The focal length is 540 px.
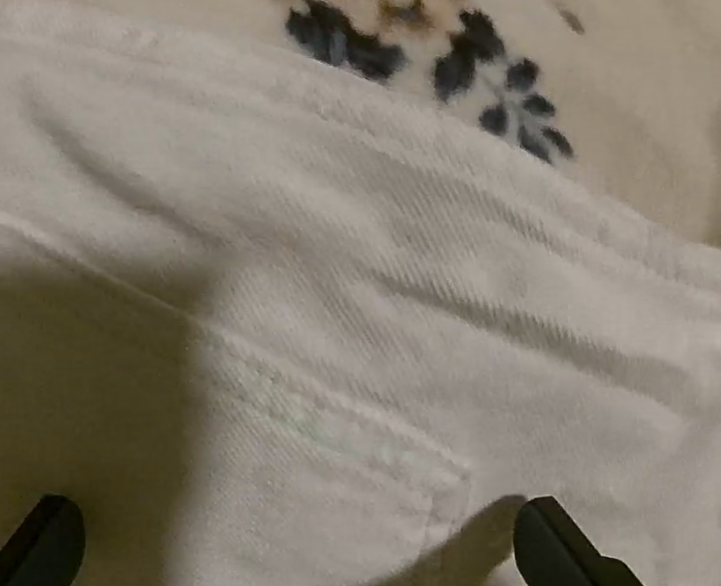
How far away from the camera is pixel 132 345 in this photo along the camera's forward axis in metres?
0.112

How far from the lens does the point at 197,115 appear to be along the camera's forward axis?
0.123m

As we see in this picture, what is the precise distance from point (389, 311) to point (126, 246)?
6.3 cm

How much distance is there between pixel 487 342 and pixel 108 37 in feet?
0.418

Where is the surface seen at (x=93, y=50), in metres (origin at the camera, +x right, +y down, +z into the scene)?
(-0.069, -0.068, 0.122)

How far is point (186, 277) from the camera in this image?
11.7cm

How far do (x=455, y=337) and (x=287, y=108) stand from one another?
0.224 feet

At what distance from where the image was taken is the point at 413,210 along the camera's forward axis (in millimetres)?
127

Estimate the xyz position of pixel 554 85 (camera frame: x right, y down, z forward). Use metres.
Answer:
(0.061, -0.065, 0.151)

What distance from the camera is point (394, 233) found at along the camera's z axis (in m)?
0.126

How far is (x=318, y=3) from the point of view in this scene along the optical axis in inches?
5.50

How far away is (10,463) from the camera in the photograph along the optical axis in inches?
4.01

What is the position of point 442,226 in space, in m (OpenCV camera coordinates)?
(0.020, -0.016, 0.127)

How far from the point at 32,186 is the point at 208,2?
7.1 cm

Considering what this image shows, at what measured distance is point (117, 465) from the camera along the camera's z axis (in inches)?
4.22

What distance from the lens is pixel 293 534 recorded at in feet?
0.370

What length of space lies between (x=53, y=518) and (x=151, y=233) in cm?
6.7

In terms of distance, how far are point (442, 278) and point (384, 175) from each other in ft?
0.092
